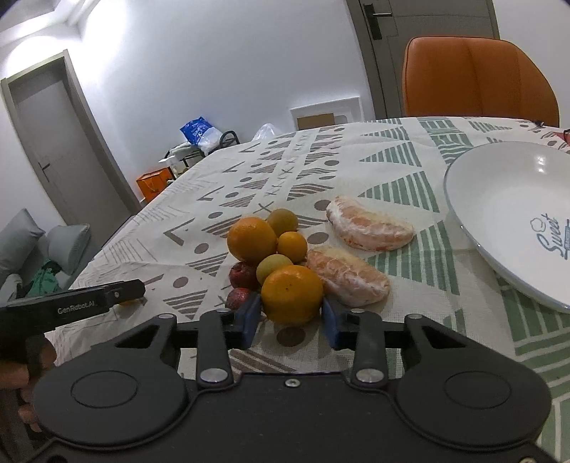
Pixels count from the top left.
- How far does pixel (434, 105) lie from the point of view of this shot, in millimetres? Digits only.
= 507
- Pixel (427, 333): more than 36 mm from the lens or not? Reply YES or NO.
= YES.
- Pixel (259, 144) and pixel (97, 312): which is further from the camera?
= pixel (259, 144)
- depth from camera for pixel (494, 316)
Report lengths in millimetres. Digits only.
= 121
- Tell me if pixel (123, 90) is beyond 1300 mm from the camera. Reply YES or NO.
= YES.
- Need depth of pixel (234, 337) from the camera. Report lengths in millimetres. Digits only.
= 91
